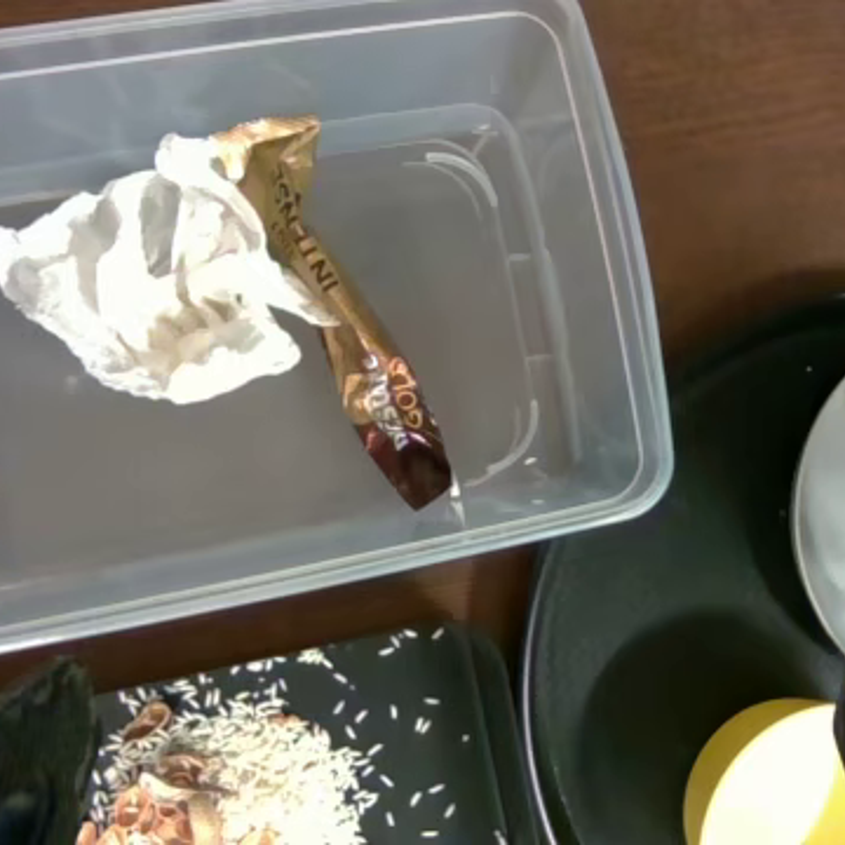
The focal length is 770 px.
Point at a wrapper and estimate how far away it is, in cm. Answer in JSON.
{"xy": [266, 149], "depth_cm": 29.6}
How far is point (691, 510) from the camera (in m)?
0.355
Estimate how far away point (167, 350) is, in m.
0.292
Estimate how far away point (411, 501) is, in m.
0.302
